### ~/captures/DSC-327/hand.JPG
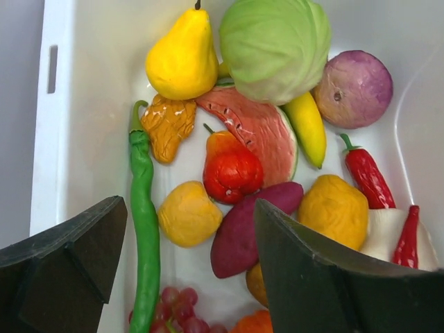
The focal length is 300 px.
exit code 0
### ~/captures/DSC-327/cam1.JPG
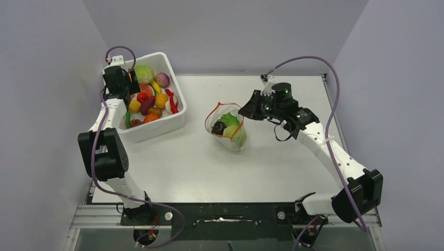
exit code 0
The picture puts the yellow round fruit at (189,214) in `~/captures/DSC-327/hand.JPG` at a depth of 27.2 centimetres.
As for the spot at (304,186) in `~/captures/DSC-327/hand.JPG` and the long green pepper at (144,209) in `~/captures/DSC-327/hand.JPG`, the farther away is the spot at (304,186) in `~/captures/DSC-327/hand.JPG`.
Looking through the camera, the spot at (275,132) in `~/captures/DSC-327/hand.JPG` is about 30.6 centimetres away.
